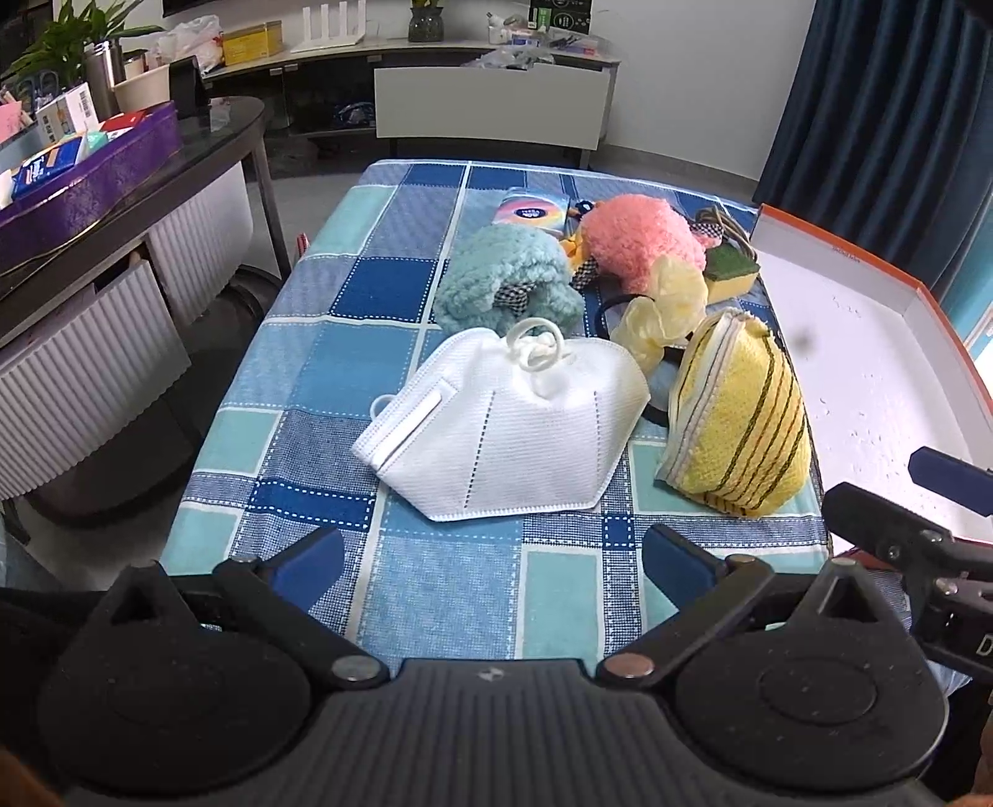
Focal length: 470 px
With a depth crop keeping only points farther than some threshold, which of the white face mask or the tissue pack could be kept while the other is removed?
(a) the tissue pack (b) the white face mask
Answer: a
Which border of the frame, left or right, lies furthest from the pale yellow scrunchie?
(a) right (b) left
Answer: b
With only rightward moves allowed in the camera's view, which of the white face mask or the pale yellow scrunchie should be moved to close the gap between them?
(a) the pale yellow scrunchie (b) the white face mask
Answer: b
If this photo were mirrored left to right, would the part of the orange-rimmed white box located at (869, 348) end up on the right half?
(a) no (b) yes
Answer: a
